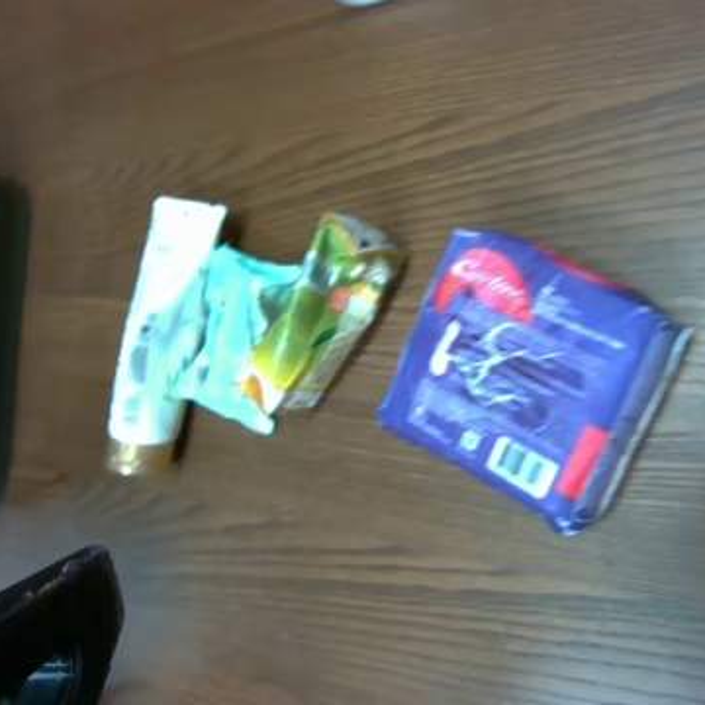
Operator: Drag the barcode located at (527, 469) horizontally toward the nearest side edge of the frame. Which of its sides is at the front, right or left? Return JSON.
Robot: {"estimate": "right"}
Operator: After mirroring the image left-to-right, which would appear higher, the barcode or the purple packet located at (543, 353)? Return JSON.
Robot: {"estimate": "the purple packet"}
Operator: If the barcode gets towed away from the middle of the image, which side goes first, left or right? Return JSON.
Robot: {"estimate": "right"}
